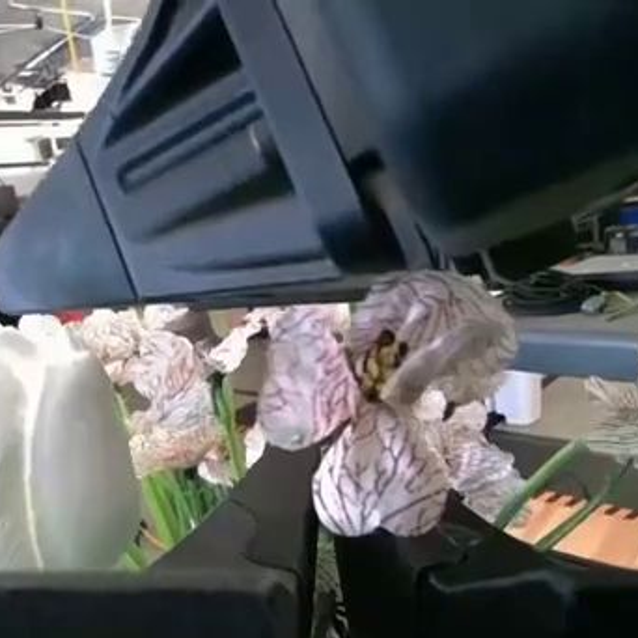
**How far is the veined blossom at (392, 394) from the end effector fingertips?**
31 mm.

